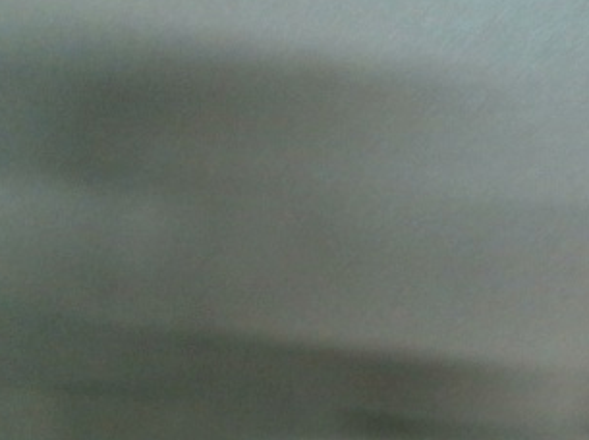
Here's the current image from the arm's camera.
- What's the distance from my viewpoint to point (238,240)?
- Point (238,240) sits about 203 mm away.
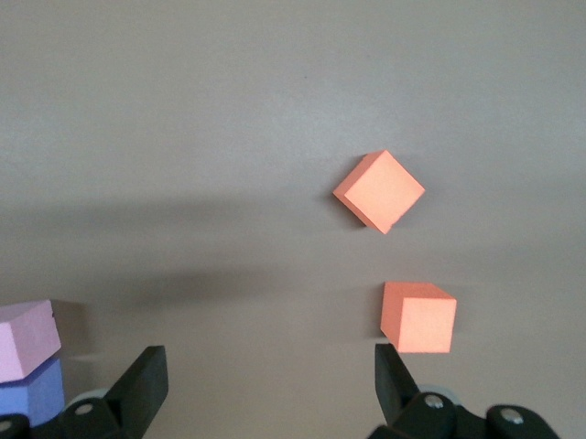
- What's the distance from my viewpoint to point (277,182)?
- Point (277,182) sits about 402 mm away.
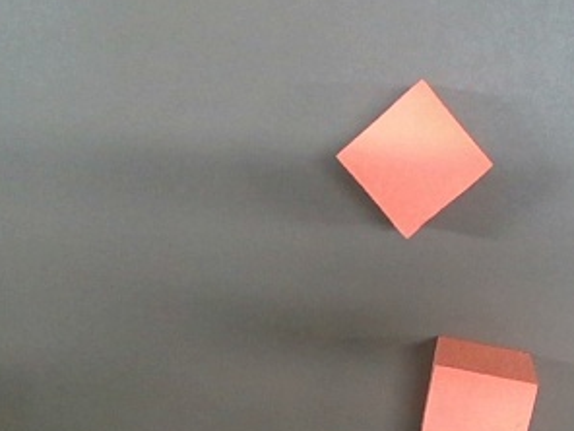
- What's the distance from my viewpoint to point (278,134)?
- Point (278,134) sits about 472 mm away.
